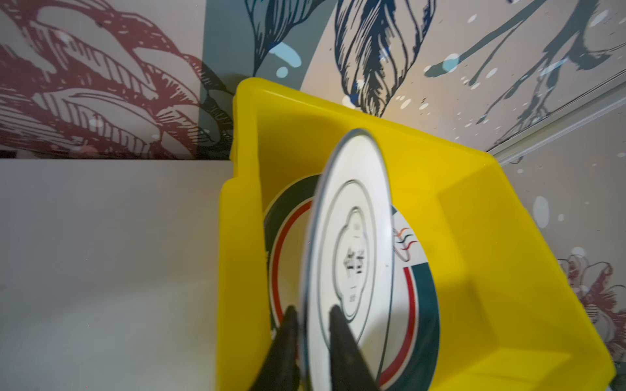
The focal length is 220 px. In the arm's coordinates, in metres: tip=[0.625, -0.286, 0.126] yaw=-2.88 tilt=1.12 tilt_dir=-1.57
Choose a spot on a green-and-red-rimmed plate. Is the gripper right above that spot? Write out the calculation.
Green-and-red-rimmed plate: at (420, 305)
Where the gripper would land: (311, 315)
Error right in the image ≈ 0.159 m
Error up in the image ≈ 0.022 m
Image right, in the arm's axes = (cos(yaw), sin(yaw)) = (cos(-2.88), sin(-2.88)) = (-0.966, -0.259)
Image up, in the arm's axes = (-sin(yaw), cos(yaw)) = (0.259, -0.966)
Move = error right * image right + error up * image up = 0.159 * (-0.966, -0.259) + 0.022 * (0.259, -0.966) = (-0.148, -0.062) m
Target = tip + move = (0.625, -0.286) + (-0.148, -0.062) = (0.477, -0.348) m
Distance to move = sqrt((-0.148)^2 + (-0.062)^2) = 0.160 m
Lined up (within 0.02 m)? 0.160 >= 0.02, so no
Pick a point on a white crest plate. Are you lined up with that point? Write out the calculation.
White crest plate: at (352, 237)
Where the gripper would land: (311, 315)
Error right in the image ≈ 0.041 m
Error up in the image ≈ 0.047 m
Image right, in the arm's axes = (cos(yaw), sin(yaw)) = (cos(-2.88), sin(-2.88)) = (-0.966, -0.259)
Image up, in the arm's axes = (-sin(yaw), cos(yaw)) = (0.259, -0.966)
Move = error right * image right + error up * image up = 0.041 * (-0.966, -0.259) + 0.047 * (0.259, -0.966) = (-0.027, -0.056) m
Target = tip + move = (0.625, -0.286) + (-0.027, -0.056) = (0.598, -0.342) m
Distance to move = sqrt((-0.027)^2 + (-0.056)^2) = 0.062 m
Lined up (within 0.02 m)? 0.062 >= 0.02, so no
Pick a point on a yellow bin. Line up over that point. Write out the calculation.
Yellow bin: at (474, 217)
Where the gripper would land: (311, 315)
Error right in the image ≈ 0.299 m
Error up in the image ≈ 0.138 m
Image right, in the arm's axes = (cos(yaw), sin(yaw)) = (cos(-2.88), sin(-2.88)) = (-0.966, -0.259)
Image up, in the arm's axes = (-sin(yaw), cos(yaw)) = (0.259, -0.966)
Move = error right * image right + error up * image up = 0.299 * (-0.966, -0.259) + 0.138 * (0.259, -0.966) = (-0.253, -0.211) m
Target = tip + move = (0.625, -0.286) + (-0.253, -0.211) = (0.372, -0.497) m
Distance to move = sqrt((-0.253)^2 + (-0.211)^2) = 0.329 m
Already lined up (within 0.02 m)? 0.329 >= 0.02, so no
